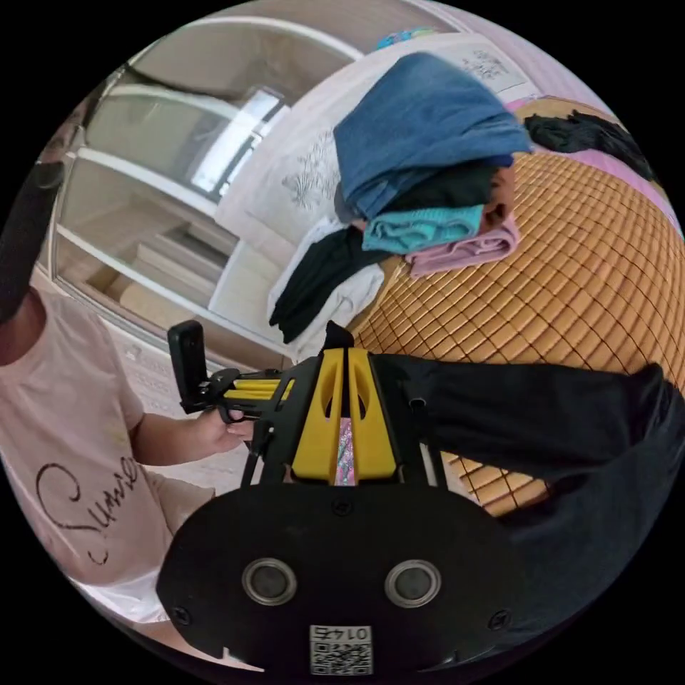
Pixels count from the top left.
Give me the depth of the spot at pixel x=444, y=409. Close to 20.3 cm.
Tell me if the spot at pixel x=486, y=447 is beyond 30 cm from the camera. nope
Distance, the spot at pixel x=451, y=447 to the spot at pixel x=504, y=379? About 9.0 cm, straight-line.
